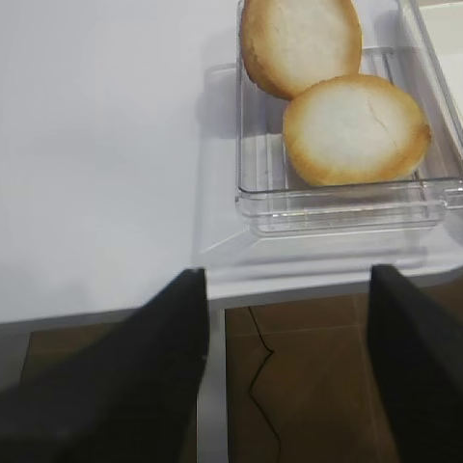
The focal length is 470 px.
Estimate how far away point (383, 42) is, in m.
0.41
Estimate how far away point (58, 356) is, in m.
1.16
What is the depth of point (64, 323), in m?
0.29
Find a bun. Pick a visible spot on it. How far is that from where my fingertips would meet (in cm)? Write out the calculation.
Where the fingertips would meet: at (286, 318), depth ~ 12.1 cm
Bun: at (354, 129), depth ~ 30.5 cm
Forward = object depth - fingertip depth = 30.5 - 12.1 = 18.4 cm
Right of the fingertips ~ 4.6 cm
Down from the fingertips ~ -7.9 cm
Straight-line distance = sqrt(forward**2 + right**2 + down**2) = sqrt(18.4**2 + 4.6**2 + (-7.9)**2) = 20.5 cm
